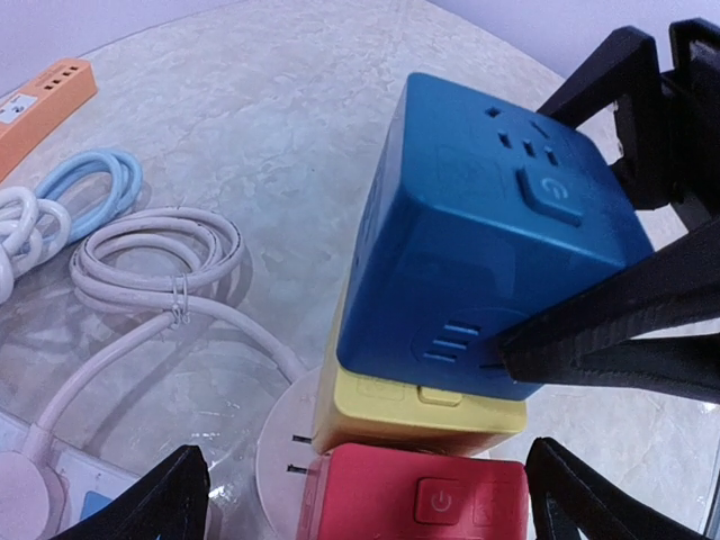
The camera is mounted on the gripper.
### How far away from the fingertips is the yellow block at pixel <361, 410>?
About 0.6 inches.

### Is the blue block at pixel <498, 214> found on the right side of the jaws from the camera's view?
yes

